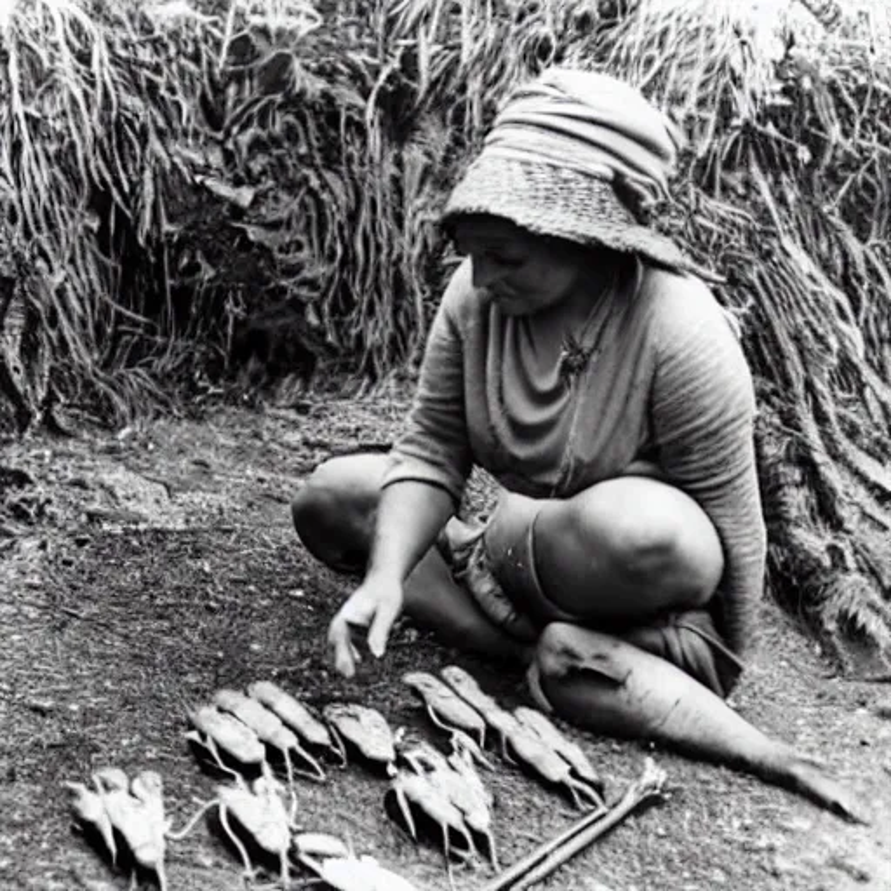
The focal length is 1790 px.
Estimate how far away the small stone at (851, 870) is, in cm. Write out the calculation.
Edges: (829, 856), (869, 881)
Real size ≈ 9.8 cm
Size in the image = sqrt((869 - 829)^2 + (881 - 856)^2) = 47 px
Depth = focal length * real size / size in the image = 1790 * 9.8 / 47 = 373.2 cm
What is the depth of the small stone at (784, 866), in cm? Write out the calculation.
Edges: (767, 868), (798, 868)
Real size ≈ 6.4 cm
Size in the image = 798 - 767 = 31 px
Depth = focal length * real size / size in the image = 1790 * 6.4 / 31 = 369.5 cm
